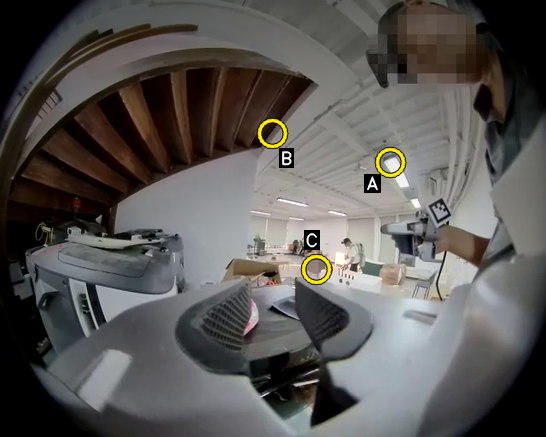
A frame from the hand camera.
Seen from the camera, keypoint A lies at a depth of 1.30 metres.
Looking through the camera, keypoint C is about 4.14 metres away.
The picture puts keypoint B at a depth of 1.47 metres.
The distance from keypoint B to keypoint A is 1.62 metres.
